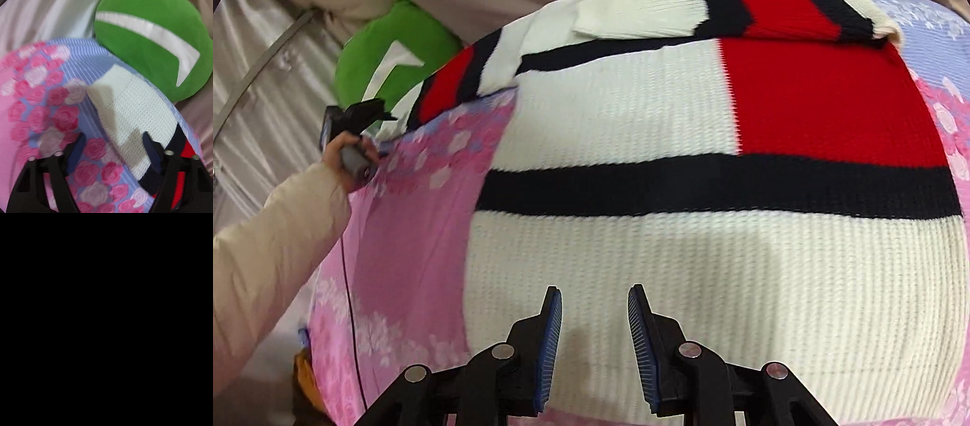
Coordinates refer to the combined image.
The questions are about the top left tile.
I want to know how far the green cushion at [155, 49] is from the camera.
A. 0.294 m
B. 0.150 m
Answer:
B. 0.150 m
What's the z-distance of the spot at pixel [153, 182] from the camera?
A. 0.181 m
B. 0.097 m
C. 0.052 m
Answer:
B. 0.097 m
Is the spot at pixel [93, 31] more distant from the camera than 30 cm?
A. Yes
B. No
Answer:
B. No
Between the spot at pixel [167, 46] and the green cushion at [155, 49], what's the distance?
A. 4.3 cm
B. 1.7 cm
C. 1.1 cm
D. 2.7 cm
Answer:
D. 2.7 cm
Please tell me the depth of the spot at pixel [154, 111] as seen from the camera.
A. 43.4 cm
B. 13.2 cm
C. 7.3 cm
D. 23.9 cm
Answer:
B. 13.2 cm
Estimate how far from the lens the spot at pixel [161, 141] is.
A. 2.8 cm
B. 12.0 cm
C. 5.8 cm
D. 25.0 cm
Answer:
B. 12.0 cm
